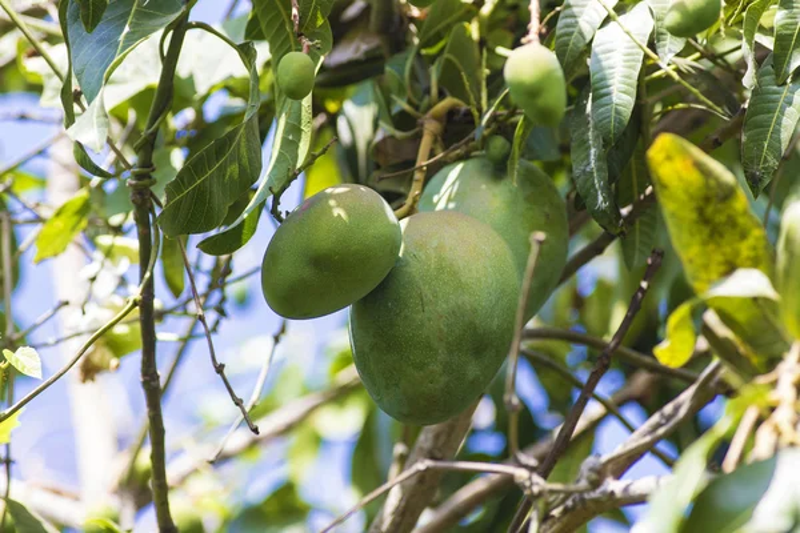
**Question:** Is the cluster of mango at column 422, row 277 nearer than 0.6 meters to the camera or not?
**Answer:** No

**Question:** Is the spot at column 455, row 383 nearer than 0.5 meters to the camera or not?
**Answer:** No

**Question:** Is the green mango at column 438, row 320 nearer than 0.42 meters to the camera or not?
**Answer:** No

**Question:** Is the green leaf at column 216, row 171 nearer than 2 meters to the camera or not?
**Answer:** Yes

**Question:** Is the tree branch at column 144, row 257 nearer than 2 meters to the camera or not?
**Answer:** Yes

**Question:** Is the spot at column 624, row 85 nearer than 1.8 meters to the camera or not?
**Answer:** Yes

